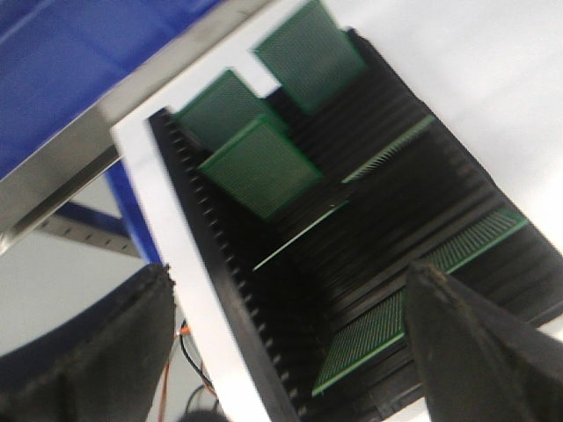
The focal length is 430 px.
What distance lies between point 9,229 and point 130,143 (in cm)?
23.8

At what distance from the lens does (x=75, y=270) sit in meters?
1.407

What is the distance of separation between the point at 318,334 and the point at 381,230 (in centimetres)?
8.3

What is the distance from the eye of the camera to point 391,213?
0.301 metres

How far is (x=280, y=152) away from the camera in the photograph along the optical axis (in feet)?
1.022

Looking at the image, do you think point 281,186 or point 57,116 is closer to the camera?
point 281,186

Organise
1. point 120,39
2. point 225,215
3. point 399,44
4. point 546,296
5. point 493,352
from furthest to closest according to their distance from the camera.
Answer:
point 120,39
point 399,44
point 225,215
point 546,296
point 493,352

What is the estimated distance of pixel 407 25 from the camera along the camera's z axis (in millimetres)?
381

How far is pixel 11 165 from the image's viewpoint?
0.475 meters

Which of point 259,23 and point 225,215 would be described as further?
point 259,23

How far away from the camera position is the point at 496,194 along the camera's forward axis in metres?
0.276

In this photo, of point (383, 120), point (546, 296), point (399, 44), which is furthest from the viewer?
point (399, 44)

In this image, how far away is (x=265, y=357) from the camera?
243mm

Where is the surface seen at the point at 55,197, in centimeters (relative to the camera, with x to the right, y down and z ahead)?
(-28.6, 0.7, 54.9)

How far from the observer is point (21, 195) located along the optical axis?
0.503 m

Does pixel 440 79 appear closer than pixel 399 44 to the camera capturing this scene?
Yes

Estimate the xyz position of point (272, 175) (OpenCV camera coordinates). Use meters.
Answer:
(-0.007, -0.012, 0.322)

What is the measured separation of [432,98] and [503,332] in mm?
304

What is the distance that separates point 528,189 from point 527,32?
0.128 meters

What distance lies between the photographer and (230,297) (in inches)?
10.32

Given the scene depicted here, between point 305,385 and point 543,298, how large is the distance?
0.473 ft

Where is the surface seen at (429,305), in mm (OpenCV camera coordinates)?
(33, 25, 96)

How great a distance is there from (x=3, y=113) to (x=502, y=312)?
0.461m
